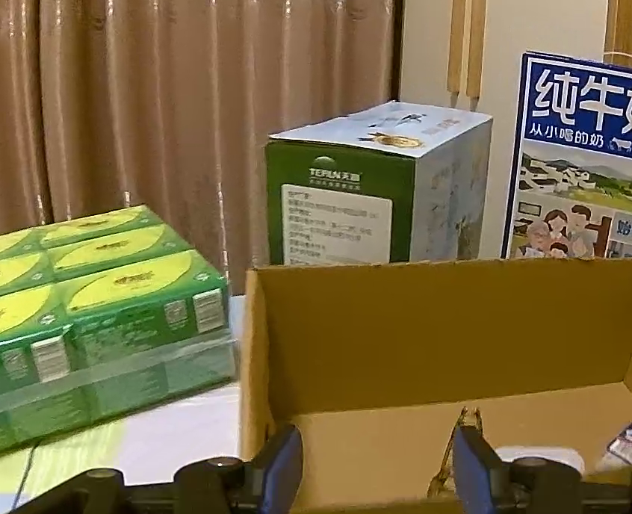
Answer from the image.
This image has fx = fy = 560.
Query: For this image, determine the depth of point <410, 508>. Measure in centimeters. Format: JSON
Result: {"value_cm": 18.9}
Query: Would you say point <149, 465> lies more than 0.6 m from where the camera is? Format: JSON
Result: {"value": false}
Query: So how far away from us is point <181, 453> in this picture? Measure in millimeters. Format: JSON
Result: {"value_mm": 388}
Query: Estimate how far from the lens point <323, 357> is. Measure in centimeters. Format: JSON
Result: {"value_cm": 40.4}
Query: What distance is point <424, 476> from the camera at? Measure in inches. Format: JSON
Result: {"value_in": 14.2}
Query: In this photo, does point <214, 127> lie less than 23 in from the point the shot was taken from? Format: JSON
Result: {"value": false}
